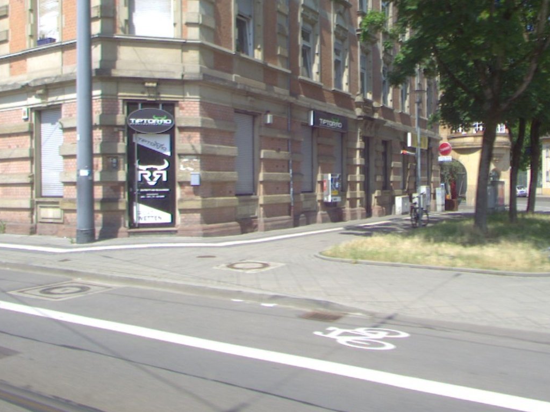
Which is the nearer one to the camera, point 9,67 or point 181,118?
point 181,118

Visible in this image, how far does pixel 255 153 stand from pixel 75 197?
17.4ft

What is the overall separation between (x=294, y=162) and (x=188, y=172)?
5346 mm

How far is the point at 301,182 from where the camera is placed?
61.0ft

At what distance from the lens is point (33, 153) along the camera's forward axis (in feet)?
48.3

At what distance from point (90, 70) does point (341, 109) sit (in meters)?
11.2

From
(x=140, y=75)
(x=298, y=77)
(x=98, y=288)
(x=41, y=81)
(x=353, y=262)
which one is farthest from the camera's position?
(x=298, y=77)

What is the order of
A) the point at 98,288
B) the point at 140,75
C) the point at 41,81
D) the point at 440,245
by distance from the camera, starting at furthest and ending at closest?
the point at 41,81 → the point at 140,75 → the point at 440,245 → the point at 98,288

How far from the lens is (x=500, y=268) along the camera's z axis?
913cm

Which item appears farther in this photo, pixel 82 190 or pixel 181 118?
pixel 181 118

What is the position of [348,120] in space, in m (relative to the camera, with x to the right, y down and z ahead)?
(3.02, -3.41, 21.52)

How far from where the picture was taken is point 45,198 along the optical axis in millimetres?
14678

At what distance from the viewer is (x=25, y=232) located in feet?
48.4

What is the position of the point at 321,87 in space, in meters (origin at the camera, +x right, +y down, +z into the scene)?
(1.75, -4.25, 19.50)

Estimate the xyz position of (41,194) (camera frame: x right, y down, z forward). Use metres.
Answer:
(-6.51, -0.31, 14.94)

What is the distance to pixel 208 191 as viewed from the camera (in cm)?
1403

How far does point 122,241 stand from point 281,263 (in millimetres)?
4543

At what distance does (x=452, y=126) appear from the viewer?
1673 centimetres

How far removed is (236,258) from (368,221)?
476 inches

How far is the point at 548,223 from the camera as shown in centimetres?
1928

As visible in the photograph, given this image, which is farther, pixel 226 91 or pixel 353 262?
pixel 226 91

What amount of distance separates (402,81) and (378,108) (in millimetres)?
11101

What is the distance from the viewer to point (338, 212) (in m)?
21.2
